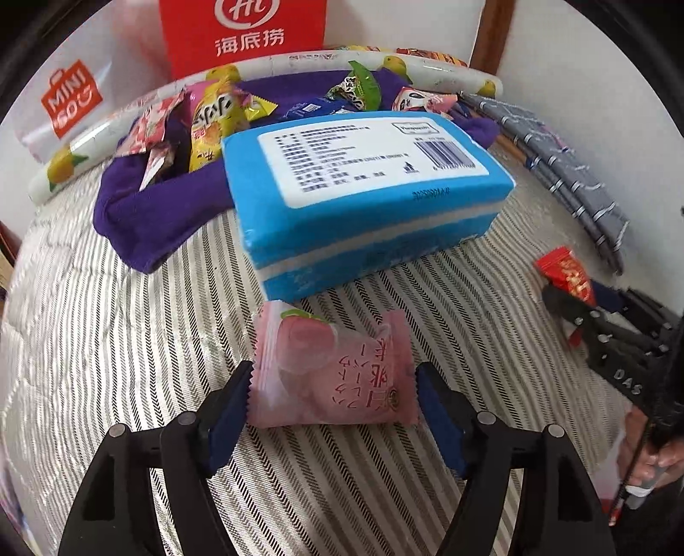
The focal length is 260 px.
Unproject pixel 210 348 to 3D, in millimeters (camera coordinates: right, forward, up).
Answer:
(-65, 123, -27)

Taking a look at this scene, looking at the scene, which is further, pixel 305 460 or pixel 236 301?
pixel 236 301

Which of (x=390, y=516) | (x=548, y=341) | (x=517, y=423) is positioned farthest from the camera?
(x=548, y=341)

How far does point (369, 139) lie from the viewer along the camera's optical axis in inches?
4.60

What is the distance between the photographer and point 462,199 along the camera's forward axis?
0.383 feet

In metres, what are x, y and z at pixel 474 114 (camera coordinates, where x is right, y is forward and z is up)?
(0.201, 0.277, 0.267)

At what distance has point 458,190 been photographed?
0.11 meters

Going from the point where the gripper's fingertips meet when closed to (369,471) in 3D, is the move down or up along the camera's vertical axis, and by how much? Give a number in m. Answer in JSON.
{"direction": "down", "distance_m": 0.045}

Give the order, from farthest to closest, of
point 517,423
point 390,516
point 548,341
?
point 548,341, point 517,423, point 390,516

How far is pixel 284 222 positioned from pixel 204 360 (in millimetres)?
82

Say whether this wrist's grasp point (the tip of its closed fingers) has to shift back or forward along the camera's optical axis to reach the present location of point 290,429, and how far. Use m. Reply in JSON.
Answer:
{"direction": "back", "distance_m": 0.022}

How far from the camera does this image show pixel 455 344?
13.2 cm

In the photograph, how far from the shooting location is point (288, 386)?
96 mm

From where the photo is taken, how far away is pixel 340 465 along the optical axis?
4.02 inches

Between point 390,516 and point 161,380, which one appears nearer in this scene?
point 390,516

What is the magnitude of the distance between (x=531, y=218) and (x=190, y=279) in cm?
29.0

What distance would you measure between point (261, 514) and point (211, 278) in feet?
0.43

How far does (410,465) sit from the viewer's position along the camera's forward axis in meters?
0.10

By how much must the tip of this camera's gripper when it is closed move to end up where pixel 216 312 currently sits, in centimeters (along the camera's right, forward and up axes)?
(-6.5, 0.3, 2.6)

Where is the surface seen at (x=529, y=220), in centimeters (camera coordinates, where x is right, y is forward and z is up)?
(18.3, 19.3, 7.3)

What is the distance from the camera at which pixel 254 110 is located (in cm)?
20.3

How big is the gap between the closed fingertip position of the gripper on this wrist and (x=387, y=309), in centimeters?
4.0

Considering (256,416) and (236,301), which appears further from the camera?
(236,301)

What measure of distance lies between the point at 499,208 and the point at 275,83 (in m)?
0.30

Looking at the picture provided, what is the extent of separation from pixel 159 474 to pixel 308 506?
0.08 metres

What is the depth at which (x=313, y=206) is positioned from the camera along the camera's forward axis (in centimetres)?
9.4

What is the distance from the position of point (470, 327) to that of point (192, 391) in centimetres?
15.5
